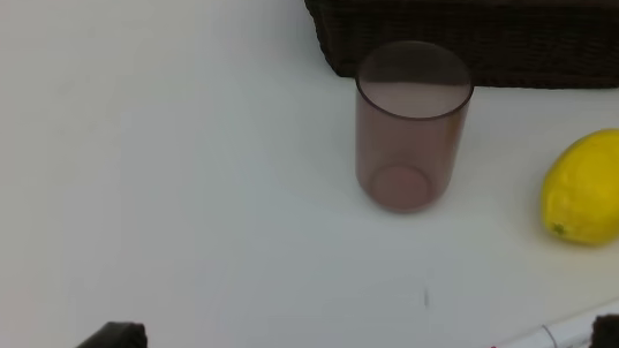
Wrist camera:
<question>Once the image is turned upside down by a half-turn rotation, is the brownish cup at pixel [412, 127] on the left or right of the yellow lemon at pixel [602, 186]? Answer in JSON.</question>
<answer>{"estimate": "right"}</answer>
<question>Suppose the picture is spun 180°: on which side of the yellow lemon at pixel [602, 186] does the brownish cup at pixel [412, 127] land, right or left? Answer in JSON.</question>
<answer>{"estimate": "right"}</answer>
